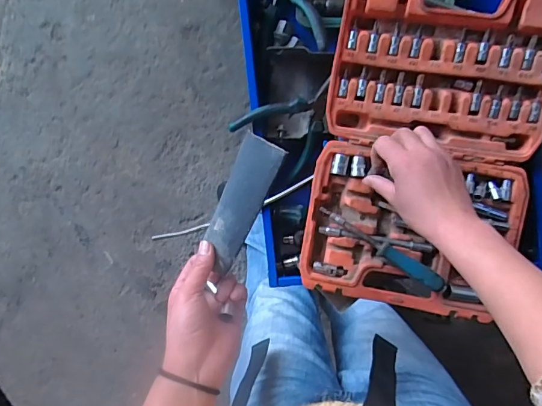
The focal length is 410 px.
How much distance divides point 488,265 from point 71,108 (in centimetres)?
128.8

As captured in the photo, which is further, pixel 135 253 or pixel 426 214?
pixel 135 253

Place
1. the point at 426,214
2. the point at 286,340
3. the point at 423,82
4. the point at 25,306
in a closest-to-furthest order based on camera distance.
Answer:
the point at 426,214
the point at 423,82
the point at 286,340
the point at 25,306

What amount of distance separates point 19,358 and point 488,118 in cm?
159.2

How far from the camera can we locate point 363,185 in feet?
1.704

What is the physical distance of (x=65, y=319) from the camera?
1.366 meters

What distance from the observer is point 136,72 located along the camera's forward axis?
1.255m

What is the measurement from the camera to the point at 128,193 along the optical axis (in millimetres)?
1300

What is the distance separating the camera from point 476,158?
502mm

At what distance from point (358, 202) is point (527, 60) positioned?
237mm

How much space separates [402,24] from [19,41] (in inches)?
50.94

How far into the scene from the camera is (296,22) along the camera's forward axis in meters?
0.562

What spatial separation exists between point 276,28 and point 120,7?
895mm

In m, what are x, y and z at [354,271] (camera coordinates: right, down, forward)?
(0.104, 0.087, 0.532)

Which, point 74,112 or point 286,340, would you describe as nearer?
point 286,340

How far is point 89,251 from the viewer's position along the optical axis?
52.66 inches

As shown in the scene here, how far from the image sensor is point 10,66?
4.292ft

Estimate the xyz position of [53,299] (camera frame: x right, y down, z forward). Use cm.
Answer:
(-73.4, 32.6, 135.2)

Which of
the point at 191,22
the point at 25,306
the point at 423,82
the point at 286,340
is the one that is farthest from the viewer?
the point at 25,306

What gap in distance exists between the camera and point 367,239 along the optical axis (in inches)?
20.33

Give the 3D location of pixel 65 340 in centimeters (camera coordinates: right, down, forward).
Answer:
(-71.4, 47.7, 139.1)

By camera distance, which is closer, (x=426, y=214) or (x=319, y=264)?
(x=426, y=214)

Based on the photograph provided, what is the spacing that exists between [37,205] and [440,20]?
130.9cm
